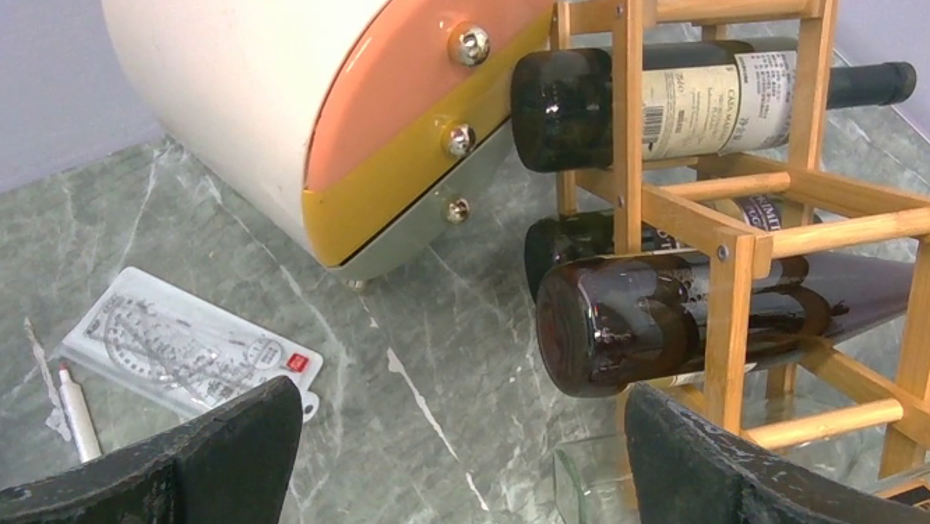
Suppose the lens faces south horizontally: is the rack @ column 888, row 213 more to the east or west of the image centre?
west
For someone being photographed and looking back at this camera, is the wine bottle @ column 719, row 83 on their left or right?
left
